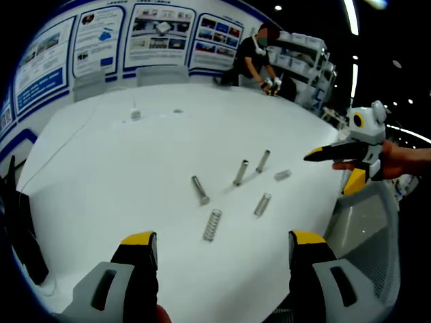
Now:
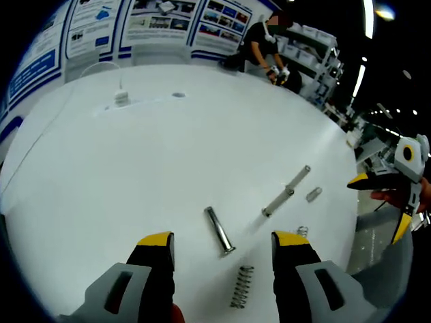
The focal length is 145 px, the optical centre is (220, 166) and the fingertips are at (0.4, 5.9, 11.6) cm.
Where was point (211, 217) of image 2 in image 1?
[195, 181]
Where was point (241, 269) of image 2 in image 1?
[213, 213]
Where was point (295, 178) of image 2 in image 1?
[262, 161]
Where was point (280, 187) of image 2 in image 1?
[251, 169]
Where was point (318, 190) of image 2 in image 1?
[287, 172]
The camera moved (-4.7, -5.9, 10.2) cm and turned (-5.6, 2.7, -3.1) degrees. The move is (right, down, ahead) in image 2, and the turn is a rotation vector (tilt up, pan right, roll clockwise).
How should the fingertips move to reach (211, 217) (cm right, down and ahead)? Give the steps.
In image 1: (195, 181)
Lens distortion: small
Corrected for the turn = (195, 181) rotated by (5.6, -2.7, 3.1) degrees = (188, 165)
Shift in y = 165 - 217 = -52 px
Pixels from centre = 165 - 166 = -1 px
Depth = (focal length · move down - pixels from centre · move ahead) / shift = (145 · (-5.9) - (-1) · 10.2) / (-52) = (-855.5 - (-10.2)) / (-52) = -845.3 / (-52) = 16.3 cm
Right of the camera ≈ -1.1 cm
Down from the camera ≈ 6.1 cm
From the fingertips = (right, down, depth) - fingertips = (-1.1, 6.1, 16.3) - (0.4, 5.9, 11.6) = (-1.5, 0.2, 4.7) cm
Between the fingers? no
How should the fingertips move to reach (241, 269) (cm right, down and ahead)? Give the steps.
In image 1: (213, 213)
Lens distortion: too large to triangulate
Depth by eye ≈ 12.5 cm
Right of the camera ≈ 2.3 cm
Down from the camera ≈ 11.1 cm
From the fingertips = (right, down, depth) - fingertips = (2.3, 11.1, 12.5) - (0.4, 5.9, 11.6) = (1.9, 5.2, 0.9) cm
Between the fingers? no
